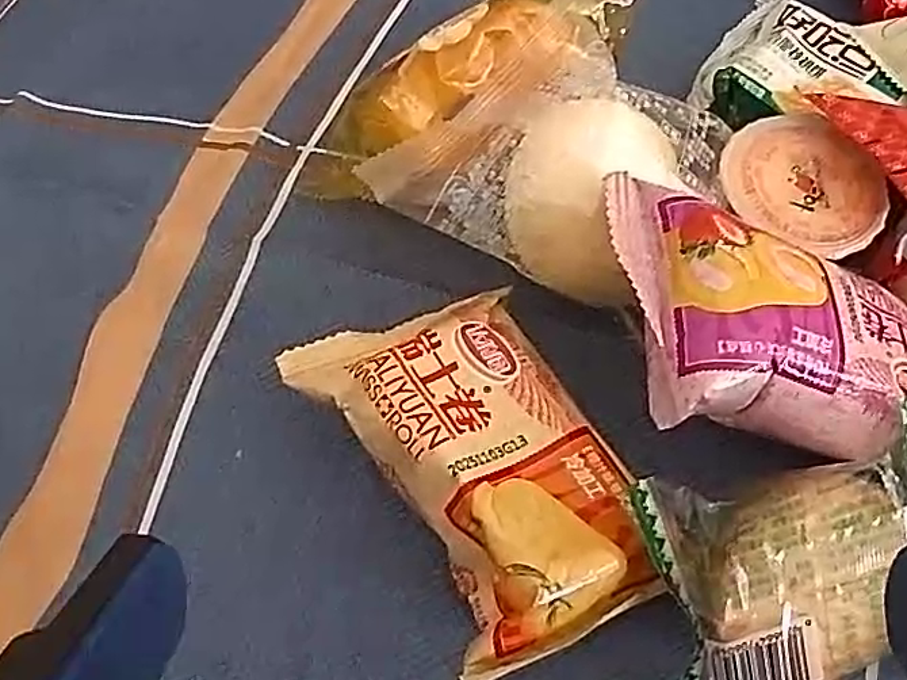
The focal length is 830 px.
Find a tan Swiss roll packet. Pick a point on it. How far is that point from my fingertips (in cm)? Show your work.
Where the fingertips would meet: at (528, 521), depth: about 13.1 cm
Tan Swiss roll packet: at (454, 404), depth: about 19.2 cm
Forward = object depth - fingertip depth = 19.2 - 13.1 = 6.1 cm
Right of the fingertips: about -1.7 cm
Down from the fingertips: about -1.2 cm
Total distance = sqrt(forward^2 + right^2 + down^2) = sqrt(6.1^2 + (-1.7)^2 + (-1.2)^2) = 6.4 cm
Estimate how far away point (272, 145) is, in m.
0.28
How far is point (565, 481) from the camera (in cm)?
18.6
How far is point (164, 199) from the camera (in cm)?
27.6
